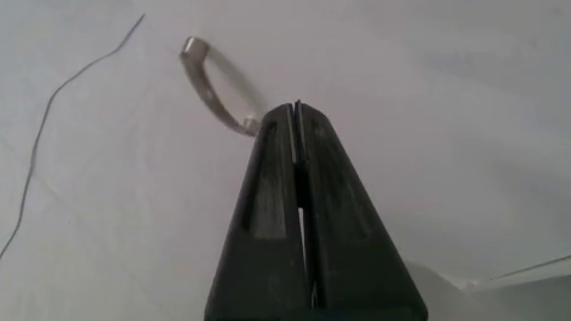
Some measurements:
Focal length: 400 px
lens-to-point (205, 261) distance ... 0.856 meters
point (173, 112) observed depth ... 1.009 meters
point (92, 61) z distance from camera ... 1.160 meters
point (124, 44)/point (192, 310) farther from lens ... point (124, 44)
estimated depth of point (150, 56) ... 1.099 meters
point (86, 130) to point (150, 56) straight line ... 0.274 meters
